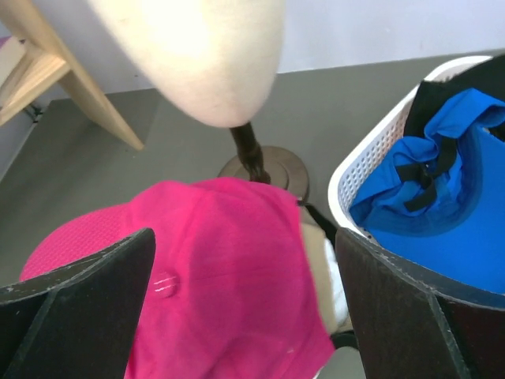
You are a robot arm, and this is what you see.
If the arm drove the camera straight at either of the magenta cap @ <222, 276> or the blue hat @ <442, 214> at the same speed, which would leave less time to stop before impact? The magenta cap
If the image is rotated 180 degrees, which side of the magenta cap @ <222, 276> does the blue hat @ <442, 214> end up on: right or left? Left
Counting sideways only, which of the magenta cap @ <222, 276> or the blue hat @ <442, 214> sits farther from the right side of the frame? The magenta cap
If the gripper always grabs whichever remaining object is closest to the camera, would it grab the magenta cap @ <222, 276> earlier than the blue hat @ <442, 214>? Yes
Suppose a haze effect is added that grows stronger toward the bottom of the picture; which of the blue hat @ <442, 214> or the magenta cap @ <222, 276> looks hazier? The magenta cap
